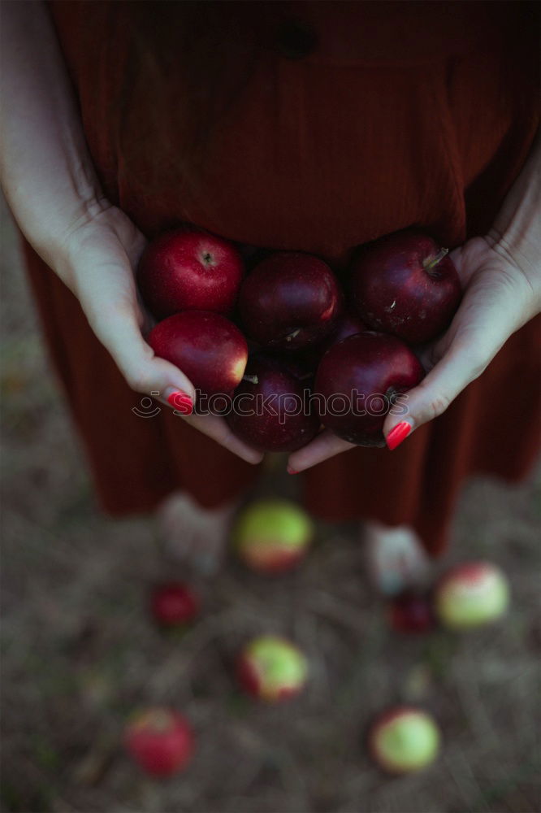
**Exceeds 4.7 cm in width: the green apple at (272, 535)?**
yes

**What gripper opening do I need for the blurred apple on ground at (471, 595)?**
about 7 cm

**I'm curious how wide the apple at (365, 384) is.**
about 7 cm

